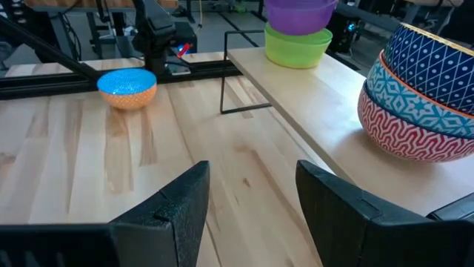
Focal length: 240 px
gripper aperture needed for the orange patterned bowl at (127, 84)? It's about 11.5 centimetres across.
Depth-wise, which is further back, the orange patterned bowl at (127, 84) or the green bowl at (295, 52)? The orange patterned bowl lies farther out.
